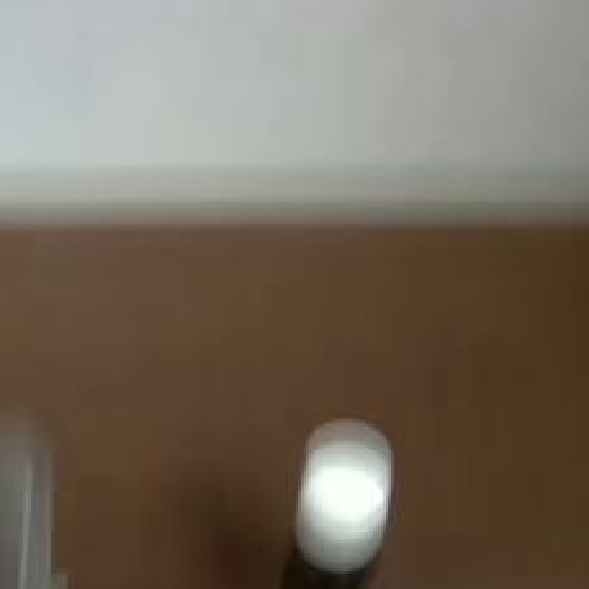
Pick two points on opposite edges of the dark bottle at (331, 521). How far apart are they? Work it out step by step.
True size ≈ 3.0 cm
Opposite edges: (297, 515), (385, 532)
Size in the image = √((385 - 297)² + (532 - 515)²) = 90 px
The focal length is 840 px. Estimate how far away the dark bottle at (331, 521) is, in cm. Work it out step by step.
Depth = focal length × true size / size in the image = 840 × 3.0 / 90 = 28.0 cm
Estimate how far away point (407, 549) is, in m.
0.397
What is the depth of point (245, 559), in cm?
39.5
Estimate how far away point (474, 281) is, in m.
0.561
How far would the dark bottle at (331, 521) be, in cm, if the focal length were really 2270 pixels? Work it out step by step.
Depth = focal length × true size / size in the image = 2270 × 3.0 / 90 = 75.7 cm
